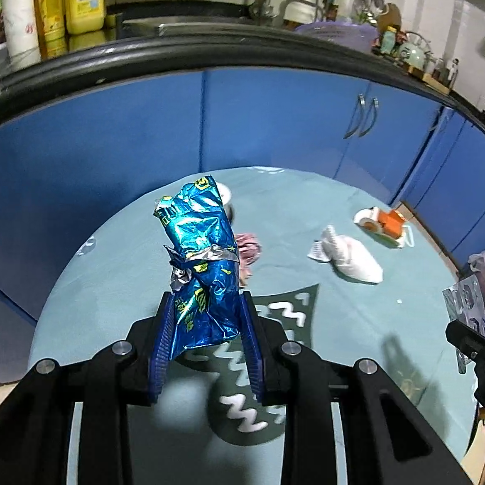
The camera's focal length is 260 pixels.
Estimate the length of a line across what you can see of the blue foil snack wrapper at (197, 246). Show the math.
Actual span ≈ 8.0 cm
Edge pixels: (190, 183), (208, 345)
Span in the image = √((208 - 190)² + (345 - 183)²) = 163 px
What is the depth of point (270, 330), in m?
0.089
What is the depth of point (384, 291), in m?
0.242
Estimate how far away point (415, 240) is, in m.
0.296
